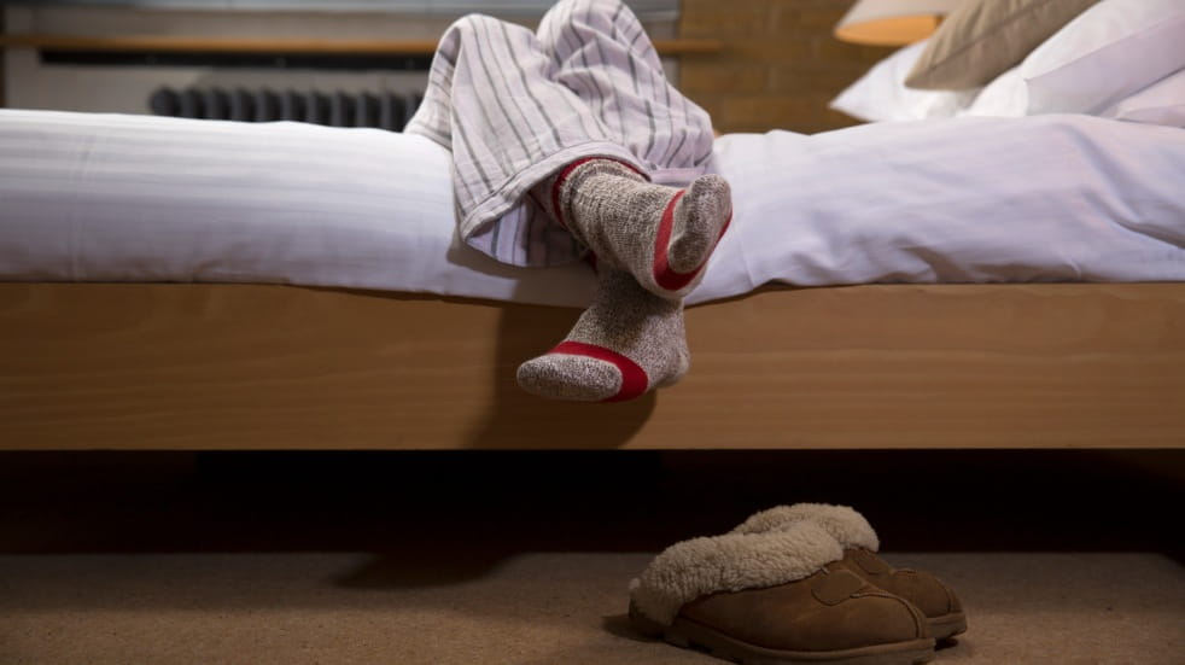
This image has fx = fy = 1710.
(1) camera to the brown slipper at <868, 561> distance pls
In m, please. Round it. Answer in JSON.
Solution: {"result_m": 1.4}
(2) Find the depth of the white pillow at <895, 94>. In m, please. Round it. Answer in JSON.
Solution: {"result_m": 2.5}
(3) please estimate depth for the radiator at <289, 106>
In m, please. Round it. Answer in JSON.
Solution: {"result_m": 3.3}
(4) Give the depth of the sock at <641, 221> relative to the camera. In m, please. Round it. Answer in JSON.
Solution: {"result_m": 1.3}
